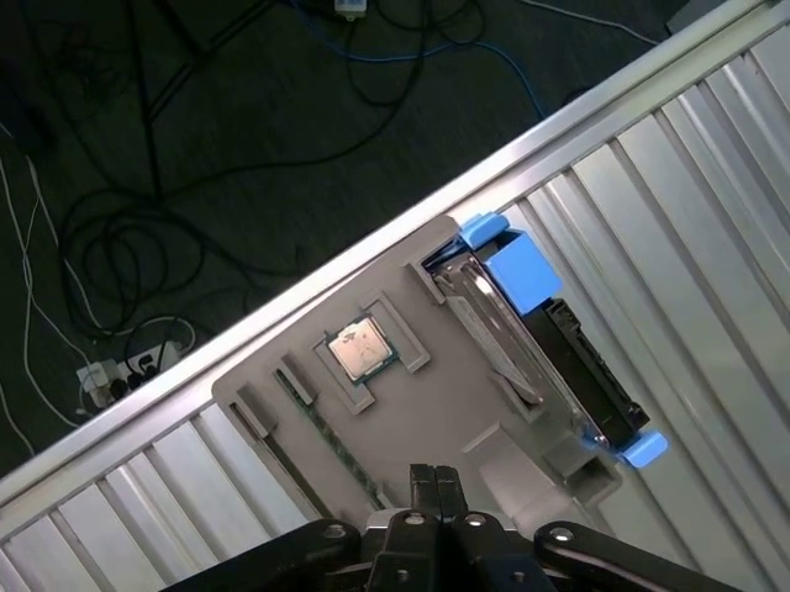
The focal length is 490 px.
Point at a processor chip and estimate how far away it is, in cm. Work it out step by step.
Location: (361, 348)
Edge pixels: (347, 327), (376, 370)
Apparent size = sqrt((376 - 347)^2 + (370 - 327)^2) = 52 px
Actual size: about 3.5 cm
Depth = focal length * actual size / apparent size = 490 * 3.5 / 52 = 33.0 cm
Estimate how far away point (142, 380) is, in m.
1.13
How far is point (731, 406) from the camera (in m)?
0.35
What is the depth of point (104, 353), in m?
1.14
